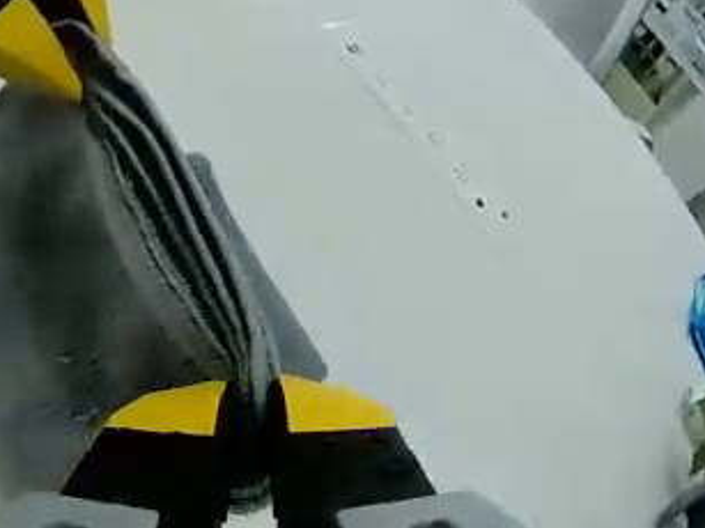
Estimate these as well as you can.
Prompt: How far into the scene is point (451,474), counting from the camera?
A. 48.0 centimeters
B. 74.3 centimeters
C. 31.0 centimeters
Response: C

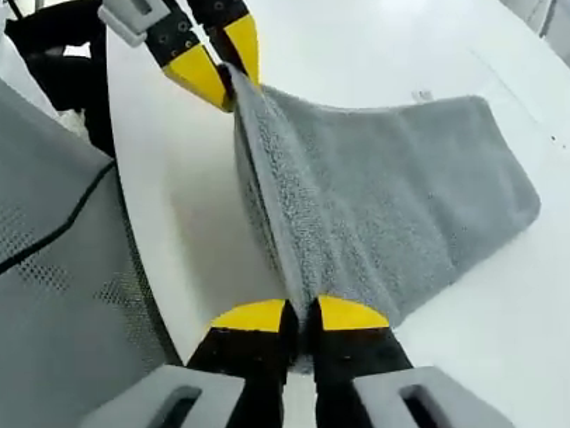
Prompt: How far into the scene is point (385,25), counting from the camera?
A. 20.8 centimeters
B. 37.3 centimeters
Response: B

